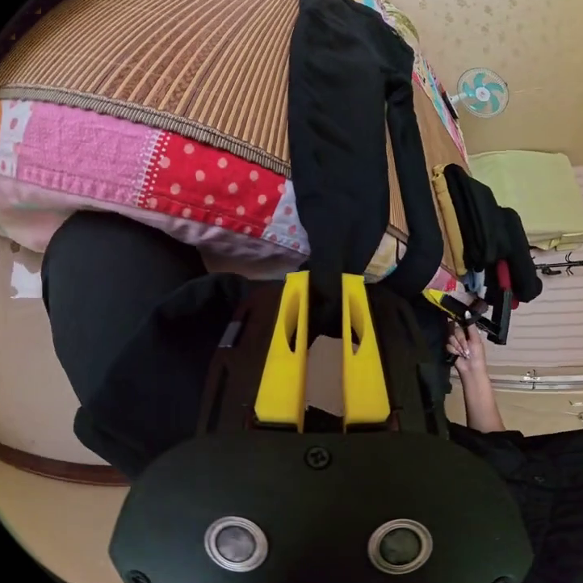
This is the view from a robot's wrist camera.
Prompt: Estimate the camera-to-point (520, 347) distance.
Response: approximately 1462 mm

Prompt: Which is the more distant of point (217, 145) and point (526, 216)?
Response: point (526, 216)

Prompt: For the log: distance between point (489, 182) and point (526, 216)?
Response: approximately 473 mm

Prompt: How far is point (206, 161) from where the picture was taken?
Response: approximately 152 mm

